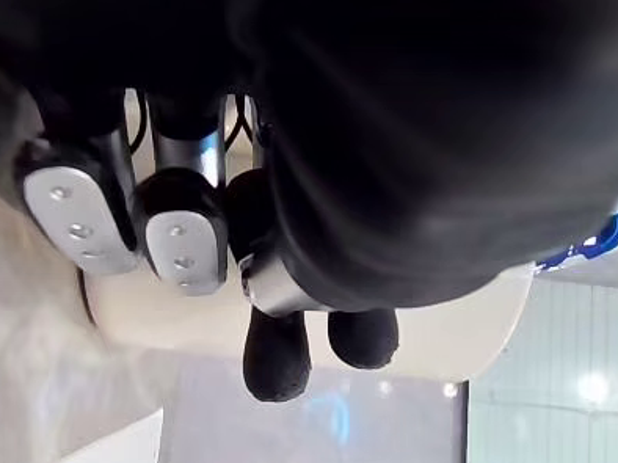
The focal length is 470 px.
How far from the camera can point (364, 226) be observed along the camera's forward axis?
7.4 centimetres

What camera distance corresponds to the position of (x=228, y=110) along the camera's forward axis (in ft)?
0.347

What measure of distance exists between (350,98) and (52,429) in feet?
0.386

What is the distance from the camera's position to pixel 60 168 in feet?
0.275

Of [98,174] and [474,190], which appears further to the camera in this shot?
[98,174]

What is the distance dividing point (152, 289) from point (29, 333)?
3.4 centimetres

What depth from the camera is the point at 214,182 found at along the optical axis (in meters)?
0.109

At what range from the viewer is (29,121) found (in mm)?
96

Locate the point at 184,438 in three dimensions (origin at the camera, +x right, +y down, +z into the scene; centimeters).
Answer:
(-12.7, 21.0, 44.8)

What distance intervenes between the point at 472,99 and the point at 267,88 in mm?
26

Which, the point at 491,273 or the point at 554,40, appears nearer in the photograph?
the point at 554,40

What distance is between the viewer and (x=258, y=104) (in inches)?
2.94

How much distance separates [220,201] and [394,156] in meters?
0.043

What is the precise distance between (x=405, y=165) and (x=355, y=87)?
12mm

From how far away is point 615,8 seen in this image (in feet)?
0.177

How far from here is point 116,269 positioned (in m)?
0.108

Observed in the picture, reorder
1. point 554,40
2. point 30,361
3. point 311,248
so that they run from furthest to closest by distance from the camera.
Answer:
point 30,361 > point 311,248 > point 554,40

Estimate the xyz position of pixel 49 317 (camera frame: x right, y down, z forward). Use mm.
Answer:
(-66, 22, 113)

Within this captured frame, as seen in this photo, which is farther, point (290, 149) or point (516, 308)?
point (516, 308)

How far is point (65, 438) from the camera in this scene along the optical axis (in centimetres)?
12.6

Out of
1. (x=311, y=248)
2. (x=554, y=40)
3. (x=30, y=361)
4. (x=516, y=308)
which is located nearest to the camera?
(x=554, y=40)

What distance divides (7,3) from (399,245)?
0.066 metres

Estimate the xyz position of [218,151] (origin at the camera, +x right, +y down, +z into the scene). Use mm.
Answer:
(-20, -17, 106)
